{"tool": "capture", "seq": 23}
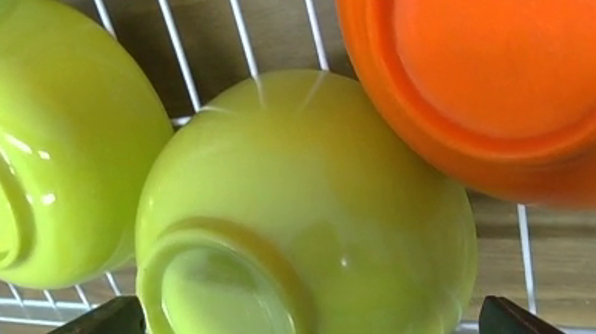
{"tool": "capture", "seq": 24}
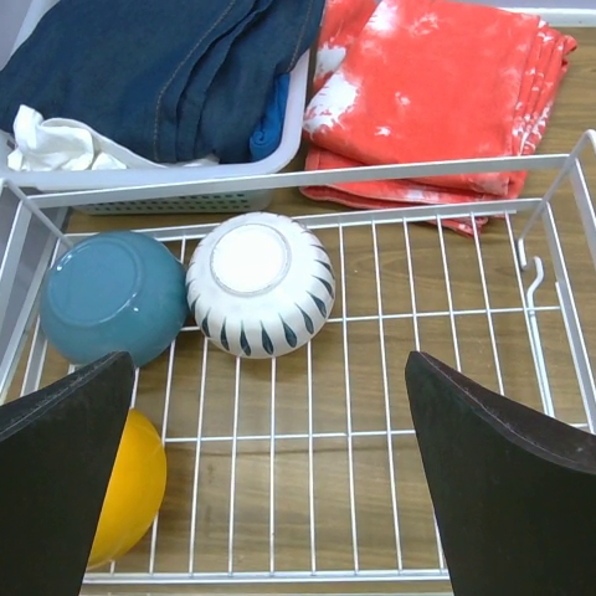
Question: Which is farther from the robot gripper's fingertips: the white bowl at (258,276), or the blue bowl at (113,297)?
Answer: The blue bowl

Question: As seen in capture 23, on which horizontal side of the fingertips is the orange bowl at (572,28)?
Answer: Right

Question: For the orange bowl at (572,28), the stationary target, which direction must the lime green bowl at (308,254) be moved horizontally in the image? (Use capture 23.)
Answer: Right

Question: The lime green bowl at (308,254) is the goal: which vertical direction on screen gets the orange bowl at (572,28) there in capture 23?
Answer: Down

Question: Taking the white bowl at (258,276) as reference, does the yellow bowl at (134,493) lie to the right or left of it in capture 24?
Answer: Left

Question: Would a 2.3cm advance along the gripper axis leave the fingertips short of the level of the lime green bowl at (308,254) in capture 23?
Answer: No

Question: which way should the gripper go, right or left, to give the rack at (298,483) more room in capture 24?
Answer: Left

